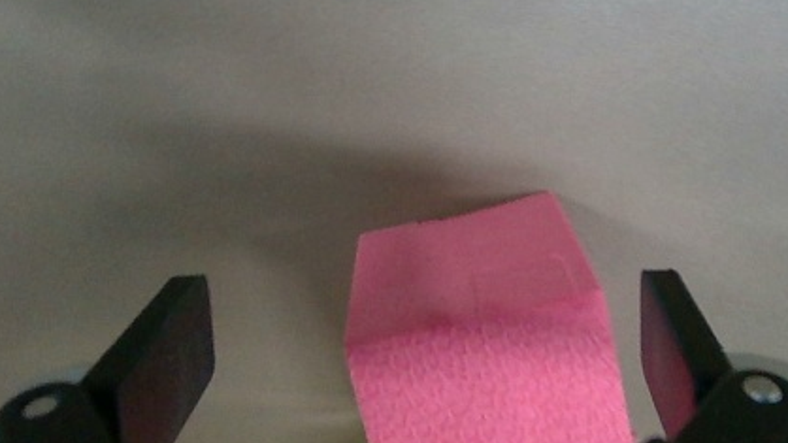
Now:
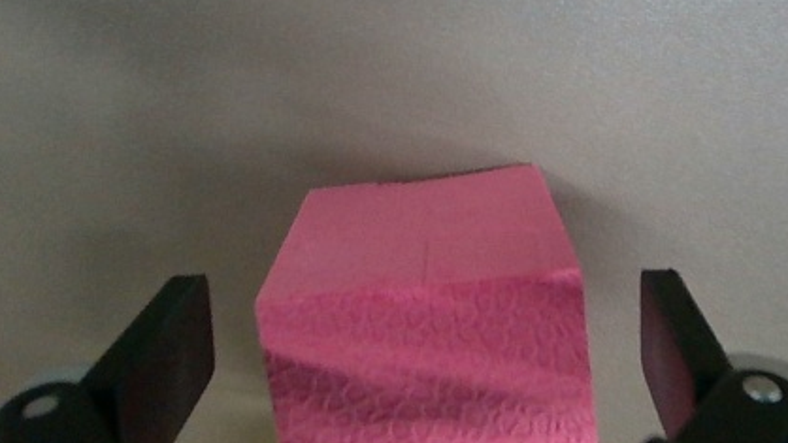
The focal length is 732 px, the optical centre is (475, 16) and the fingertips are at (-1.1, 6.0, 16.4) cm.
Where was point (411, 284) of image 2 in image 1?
[463, 314]
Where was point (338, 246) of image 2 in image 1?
[395, 283]
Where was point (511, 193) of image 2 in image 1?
[535, 222]
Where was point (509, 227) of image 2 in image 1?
[538, 255]
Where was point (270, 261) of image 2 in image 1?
[344, 301]
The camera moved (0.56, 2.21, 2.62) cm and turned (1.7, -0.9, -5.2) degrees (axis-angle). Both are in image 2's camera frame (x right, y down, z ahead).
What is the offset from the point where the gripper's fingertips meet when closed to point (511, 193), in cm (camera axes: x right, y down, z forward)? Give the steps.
Same point in image 1: (535, 222)
Lens distortion: small
With the camera's turn undone = (535, 222) rotated by (-1.7, 0.9, 5.2) degrees = (527, 251)
Parallax in y = 251 - 193 = 58 px
Pixels from centre = 251 - 16 = 235 px
Depth = (focal length · move down - pixels from centre · move ahead) / parallax = (732 · 2.21 - 235 · 2.62) / 58 = (1617.72 - 615.7) / 58 = 1002.02 / 58 = 17.3 cm
Right of the camera = (x - centre x) · depth / focal length = (511 - 475) · 17.3 / 732 = 0.9 cm
Down from the camera = (y - centre y) · depth / focal length = (193 - 16) · 17.3 / 732 = 4.2 cm
From the fingertips = (right, down, depth) - fingertips = (0.9, 4.2, 17.3) - (-1.1, 6.0, 16.4) = (2.0, -1.8, 0.9) cm
Would closing now pinch that exact spot? maybe
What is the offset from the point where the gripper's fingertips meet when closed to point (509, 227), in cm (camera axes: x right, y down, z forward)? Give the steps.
Same point in image 1: (538, 255)
Lens distortion: small
With the camera's turn undone = (538, 255) rotated by (-1.7, 0.9, 5.2) degrees = (527, 285)
Parallax in y = 285 - 227 = 58 px
Pixels from centre = 285 - 16 = 269 px
Depth = (focal length · move down - pixels from centre · move ahead) / parallax = (732 · 2.21 - 269 · 2.62) / 58 = (1617.72 - 704.78) / 58 = 912.94 / 58 = 15.7 cm
Right of the camera = (x - centre x) · depth / focal length = (509 - 475) · 15.7 / 732 = 0.7 cm
Down from the camera = (y - centre y) · depth / focal length = (227 - 16) · 15.7 / 732 = 4.5 cm
From the fingertips = (right, down, depth) - fingertips = (0.7, 4.5, 15.7) - (-1.1, 6.0, 16.4) = (1.8, -1.5, -0.7) cm
Would closing now pinch that exact spot? maybe
